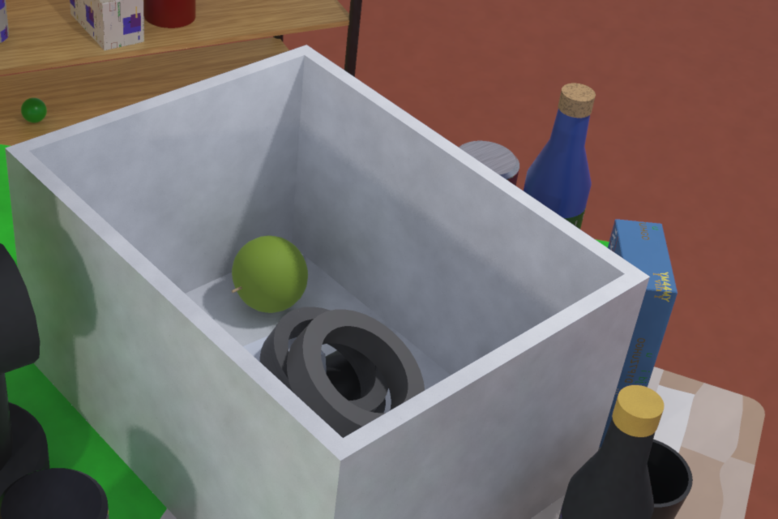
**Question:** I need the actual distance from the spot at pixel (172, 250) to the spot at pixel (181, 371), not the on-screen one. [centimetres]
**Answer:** 28.5

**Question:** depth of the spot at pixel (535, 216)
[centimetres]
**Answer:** 98.5

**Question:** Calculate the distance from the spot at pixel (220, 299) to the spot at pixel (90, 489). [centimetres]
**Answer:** 35.2

